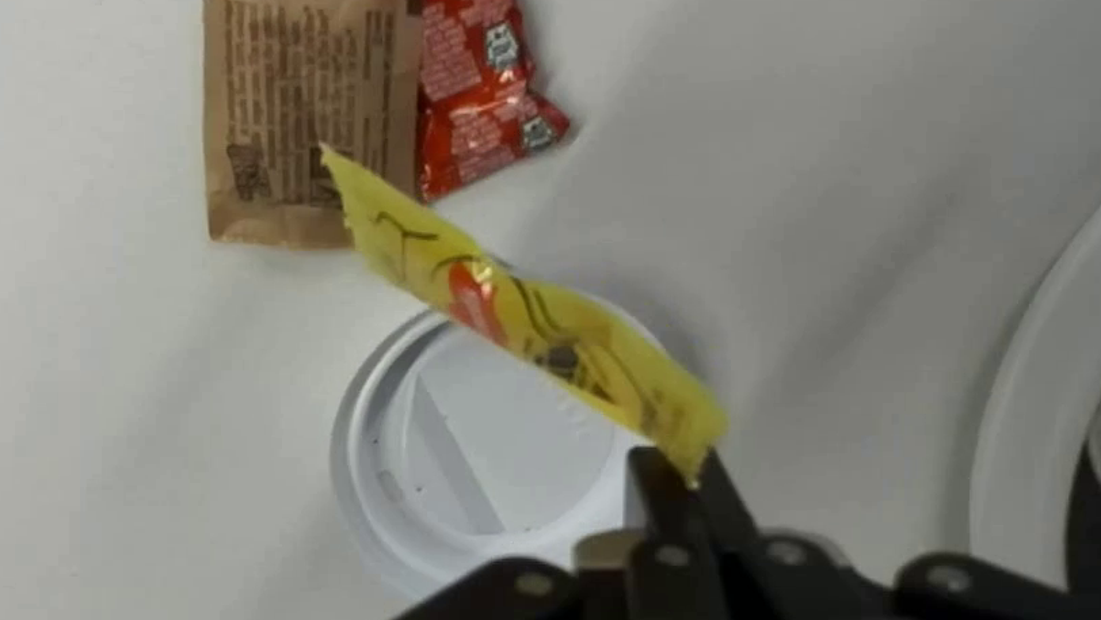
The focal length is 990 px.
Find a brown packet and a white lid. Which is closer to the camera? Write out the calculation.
Brown packet: pixel (308, 40), depth: about 22.1 cm
White lid: pixel (476, 460), depth: about 26.8 cm
Compare the depths: 22.1 < 26.8
Closer to the camera: brown packet
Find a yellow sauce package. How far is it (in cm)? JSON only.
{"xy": [543, 322], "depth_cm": 16.2}
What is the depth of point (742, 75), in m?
0.248
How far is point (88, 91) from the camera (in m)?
0.226
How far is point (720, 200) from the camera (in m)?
0.258
